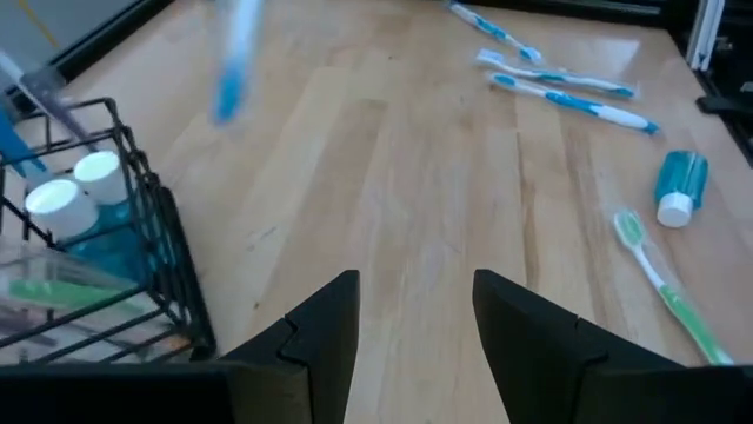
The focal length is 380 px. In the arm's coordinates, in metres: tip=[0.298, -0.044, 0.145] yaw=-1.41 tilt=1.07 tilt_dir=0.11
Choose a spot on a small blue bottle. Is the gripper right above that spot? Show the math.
Small blue bottle: at (684, 174)
Where the gripper would land: (376, 416)
Error right in the image ≈ 0.271 m
Error up in the image ≈ 0.188 m
Image right, in the arm's axes = (cos(yaw), sin(yaw)) = (cos(-1.41), sin(-1.41)) = (0.160, -0.987)
Image up, in the arm's axes = (-sin(yaw), cos(yaw)) = (0.987, 0.160)
Move = error right · image right + error up · image up = 0.271 · (0.160, -0.987) + 0.188 · (0.987, 0.160) = (0.229, -0.237) m
New position = tip + move = (0.298, -0.044) + (0.229, -0.237) = (0.527, -0.281) m
Distance to move = √(0.229² + (-0.237)²) = 0.330 m
Lined up (within 0.02 m)? 0.330 ≥ 0.02, so no
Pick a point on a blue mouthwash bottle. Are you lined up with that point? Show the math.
Blue mouthwash bottle: at (61, 206)
Where the gripper would land: (376, 416)
Error right in the image ≈ -0.158 m
Error up in the image ≈ 0.064 m
Image right, in the arm's axes = (cos(yaw), sin(yaw)) = (cos(-1.41), sin(-1.41)) = (0.160, -0.987)
Image up, in the arm's axes = (-sin(yaw), cos(yaw)) = (0.987, 0.160)
Move = error right · image right + error up · image up = -0.158 · (0.160, -0.987) + 0.064 · (0.987, 0.160) = (0.038, 0.166) m
New position = tip + move = (0.298, -0.044) + (0.038, 0.166) = (0.336, 0.122) m
Distance to move = √(0.038² + 0.166²) = 0.170 m
Lined up (within 0.02 m)? 0.170 ≥ 0.02, so no
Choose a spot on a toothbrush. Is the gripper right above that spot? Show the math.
Toothbrush: at (605, 112)
Where the gripper would land: (376, 416)
Error right in the image ≈ 0.248 m
Error up in the image ≈ 0.296 m
Image right, in the arm's axes = (cos(yaw), sin(yaw)) = (cos(-1.41), sin(-1.41)) = (0.160, -0.987)
Image up, in the arm's axes = (-sin(yaw), cos(yaw)) = (0.987, 0.160)
Move = error right · image right + error up · image up = 0.248 · (0.160, -0.987) + 0.296 · (0.987, 0.160) = (0.332, -0.197) m
New position = tip + move = (0.298, -0.044) + (0.332, -0.197) = (0.630, -0.241) m
Distance to move = √(0.332² + (-0.197)²) = 0.386 m
Lined up (within 0.02 m)? 0.386 ≥ 0.02, so no
